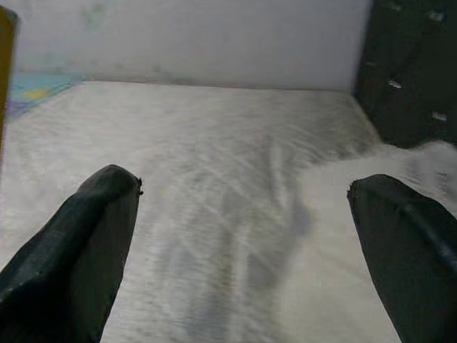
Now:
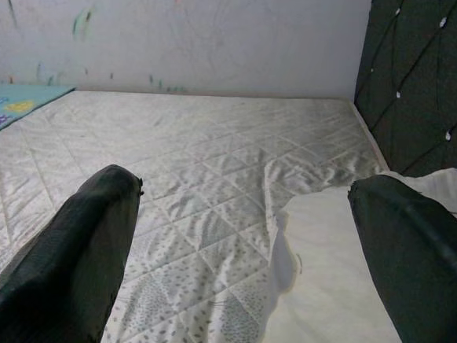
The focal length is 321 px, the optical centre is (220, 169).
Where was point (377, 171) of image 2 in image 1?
[376, 154]
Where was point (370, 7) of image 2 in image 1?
[369, 4]
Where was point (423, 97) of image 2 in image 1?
[419, 85]
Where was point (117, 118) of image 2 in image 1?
[129, 106]
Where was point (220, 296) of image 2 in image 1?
[240, 256]
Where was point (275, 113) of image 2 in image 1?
[279, 103]
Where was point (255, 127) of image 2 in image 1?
[261, 116]
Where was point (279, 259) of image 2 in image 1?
[295, 220]
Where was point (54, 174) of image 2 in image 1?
[76, 154]
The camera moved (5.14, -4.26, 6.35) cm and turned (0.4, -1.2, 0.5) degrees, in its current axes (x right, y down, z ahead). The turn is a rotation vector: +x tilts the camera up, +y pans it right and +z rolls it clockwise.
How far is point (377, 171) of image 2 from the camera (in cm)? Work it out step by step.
In image 1: (376, 154)
Lens distortion: small
Corrected for the turn = (376, 154) rotated by (-0.4, 1.2, -0.5) degrees = (384, 155)
Shift in y = 155 - 171 = -16 px
Pixels from centre = 155 - 169 = -14 px
Depth = (focal length * move down - pixels from centre * move ahead) / shift = (321 * (-4.26) - (-14) * 6.35) / (-16) = (-1367.46 - (-88.9)) / (-16) = -1278.56 / (-16) = 79.9 cm
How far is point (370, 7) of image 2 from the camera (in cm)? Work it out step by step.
In image 1: (369, 4)
Lens distortion: small
Corrected for the turn = (369, 4) rotated by (-0.4, 1.2, -0.5) degrees = (375, 4)
Shift in x = 375 - 370 = 5 px, too small to triangulate
Depth by eye: about 107.1 cm
